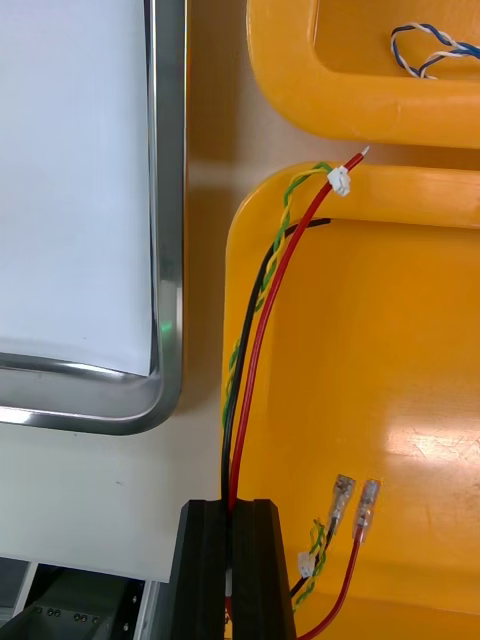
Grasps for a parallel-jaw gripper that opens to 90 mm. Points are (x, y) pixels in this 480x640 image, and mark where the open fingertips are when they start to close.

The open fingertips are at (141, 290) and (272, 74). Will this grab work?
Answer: No

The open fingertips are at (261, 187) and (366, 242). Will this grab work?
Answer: Yes

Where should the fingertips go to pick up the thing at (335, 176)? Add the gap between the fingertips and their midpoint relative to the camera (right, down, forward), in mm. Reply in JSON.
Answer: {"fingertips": [[281, 185], [360, 220]], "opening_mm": 24, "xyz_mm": [25, -32, 109]}

